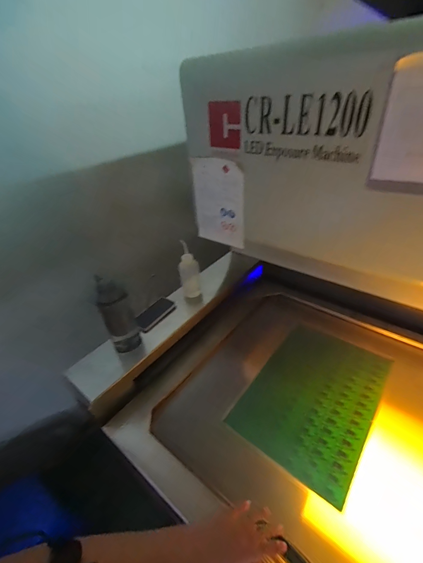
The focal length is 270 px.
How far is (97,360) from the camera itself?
31.72 inches

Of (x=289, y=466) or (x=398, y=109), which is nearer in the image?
(x=398, y=109)

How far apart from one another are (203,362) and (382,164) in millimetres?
730

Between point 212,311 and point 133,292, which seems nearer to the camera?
point 212,311

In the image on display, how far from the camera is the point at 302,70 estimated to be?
584 millimetres

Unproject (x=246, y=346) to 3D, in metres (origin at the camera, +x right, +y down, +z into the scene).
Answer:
(0.124, 0.227, 0.954)

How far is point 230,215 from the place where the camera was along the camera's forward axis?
905 mm

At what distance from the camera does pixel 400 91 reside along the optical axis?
498mm

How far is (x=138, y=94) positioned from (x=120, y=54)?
0.117 metres

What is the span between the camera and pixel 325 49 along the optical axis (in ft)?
1.787

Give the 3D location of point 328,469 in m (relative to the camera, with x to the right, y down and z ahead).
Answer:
(0.275, 0.442, 0.640)

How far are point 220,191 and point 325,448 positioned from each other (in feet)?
2.573

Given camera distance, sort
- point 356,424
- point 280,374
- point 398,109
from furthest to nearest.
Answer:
1. point 280,374
2. point 356,424
3. point 398,109

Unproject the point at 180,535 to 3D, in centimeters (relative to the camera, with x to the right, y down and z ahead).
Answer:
(-4.9, 40.5, 43.3)

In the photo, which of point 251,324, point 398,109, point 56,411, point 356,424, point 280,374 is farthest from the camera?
point 56,411

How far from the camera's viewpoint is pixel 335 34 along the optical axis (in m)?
0.523

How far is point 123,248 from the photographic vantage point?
4.070 feet

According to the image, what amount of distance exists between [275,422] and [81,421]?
106.1 centimetres

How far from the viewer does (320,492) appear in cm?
61.4

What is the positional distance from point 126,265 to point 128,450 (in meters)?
0.829

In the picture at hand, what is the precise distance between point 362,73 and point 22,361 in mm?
1265

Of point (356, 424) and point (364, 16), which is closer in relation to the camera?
point (356, 424)

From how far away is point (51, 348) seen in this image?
103.6 centimetres
